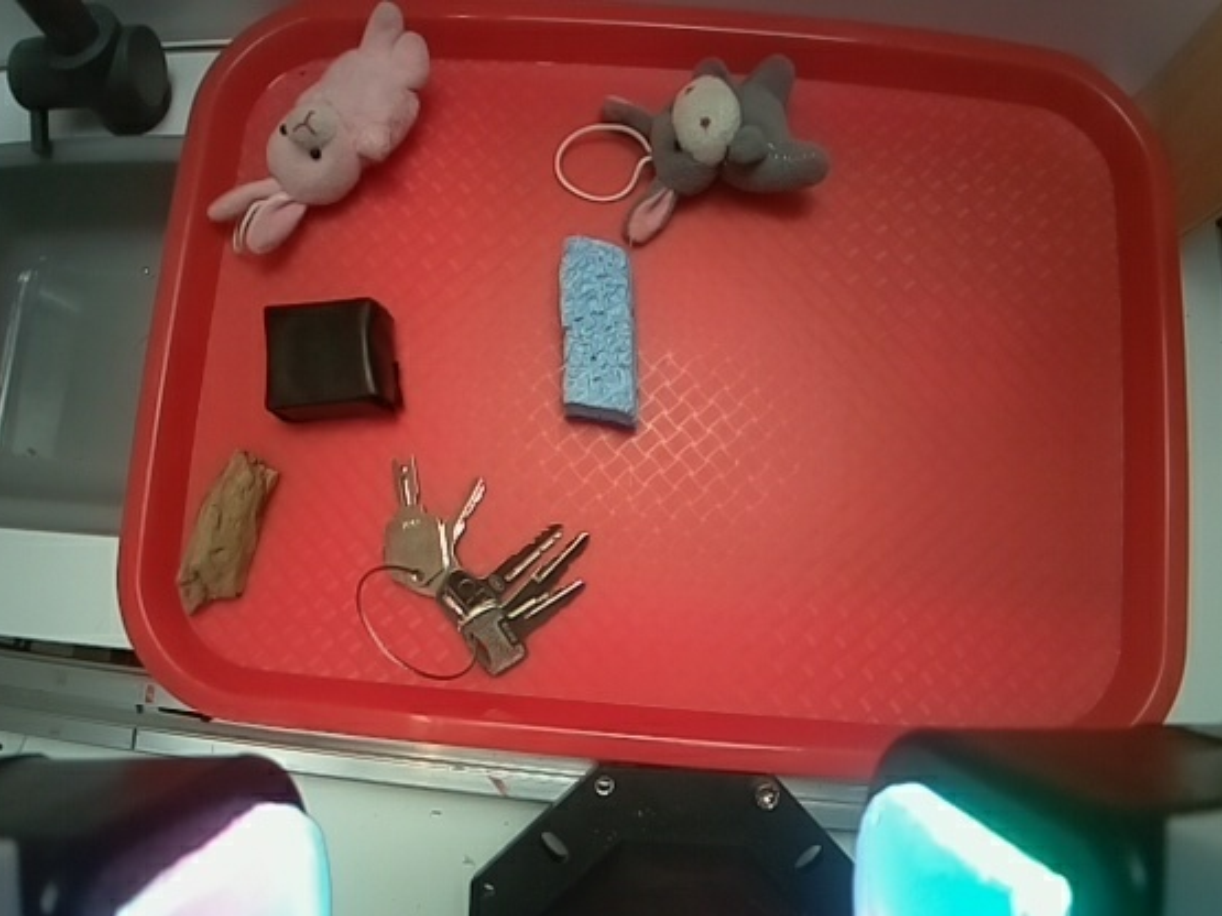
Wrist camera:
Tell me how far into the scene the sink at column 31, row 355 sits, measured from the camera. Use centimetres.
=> Around 34.2 cm.
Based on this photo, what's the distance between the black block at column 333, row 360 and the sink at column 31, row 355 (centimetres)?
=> Around 17.7 cm.
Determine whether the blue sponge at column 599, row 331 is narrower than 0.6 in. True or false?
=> False.
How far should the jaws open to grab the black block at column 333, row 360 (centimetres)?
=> Around 5.3 cm.
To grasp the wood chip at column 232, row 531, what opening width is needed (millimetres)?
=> Around 27 mm.
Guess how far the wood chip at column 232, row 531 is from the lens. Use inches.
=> Around 11.9 in.
